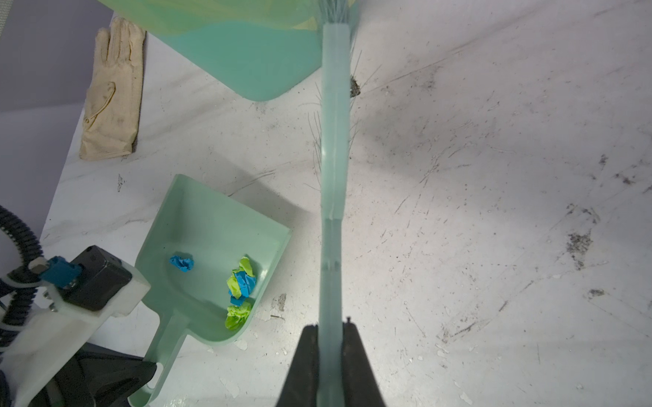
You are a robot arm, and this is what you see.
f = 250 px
The distance between the lens and the bench at column 515, row 210 is 22 centimetres.
The image puts the hand brush at column 334, row 134 at a depth of 9 centimetres.
Between the spot at column 569, row 14 and the hand brush at column 334, row 134, the distance is 29 centimetres.
By my estimate, the spot at column 437, row 333 is 23 centimetres from the camera.
